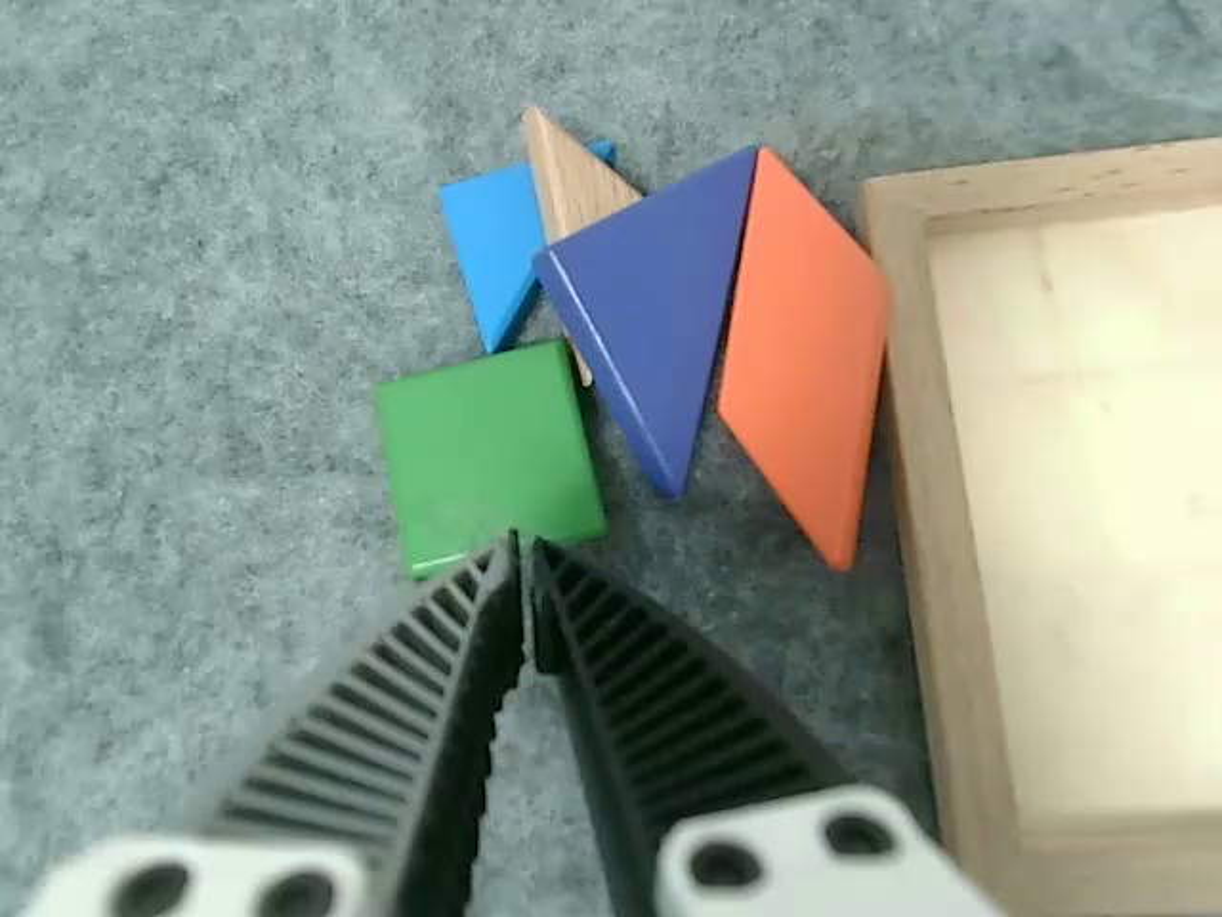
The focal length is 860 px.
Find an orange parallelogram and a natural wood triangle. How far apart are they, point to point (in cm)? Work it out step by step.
Orange parallelogram: pixel (804, 375), depth: about 14.4 cm
Natural wood triangle: pixel (573, 180), depth: about 14.8 cm
Gap in the image plane: about 5.1 cm
Depth gap = 14.8 - 14.4 = 0.4 cm
Distance = sqrt(gap in the image plane^2 + depth gap^2) = sqrt(5.1^2 + 0.4^2) = 5.1 cm
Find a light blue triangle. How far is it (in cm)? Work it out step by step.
Location: (491, 245)
Edges: (481, 176), (523, 319)
Span in the image = sqrt((523 - 481)^2 + (319 - 176)^2) = 149 px
Actual span: about 2.8 cm
Depth = focal length * actual span / span in the image = 860 * 2.8 / 149 = 16.2 cm
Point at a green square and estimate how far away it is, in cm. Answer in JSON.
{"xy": [487, 455], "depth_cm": 14.1}
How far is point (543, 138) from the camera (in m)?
0.147
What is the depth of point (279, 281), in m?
0.169
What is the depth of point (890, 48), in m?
0.166
